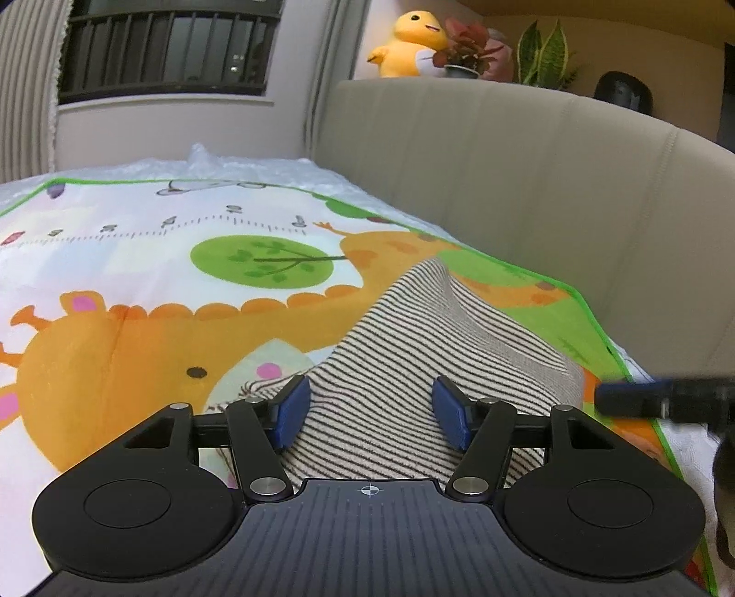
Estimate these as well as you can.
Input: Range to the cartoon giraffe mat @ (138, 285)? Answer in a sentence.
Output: The depth is 27.5 centimeters.
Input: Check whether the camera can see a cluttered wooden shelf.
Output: no
